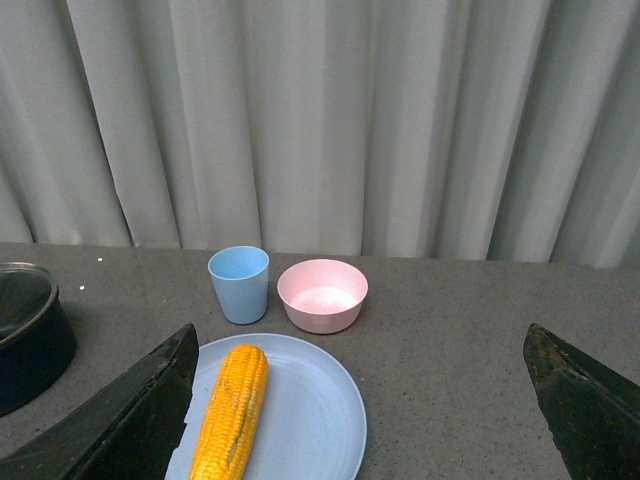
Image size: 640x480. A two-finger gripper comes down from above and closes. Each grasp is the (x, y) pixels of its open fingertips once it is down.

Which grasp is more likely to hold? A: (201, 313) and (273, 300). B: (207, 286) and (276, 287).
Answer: B

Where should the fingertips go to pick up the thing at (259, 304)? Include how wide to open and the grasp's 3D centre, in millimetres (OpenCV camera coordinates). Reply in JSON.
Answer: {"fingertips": [[210, 301], [277, 285]], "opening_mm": 86, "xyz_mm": [-96, 61, 505]}

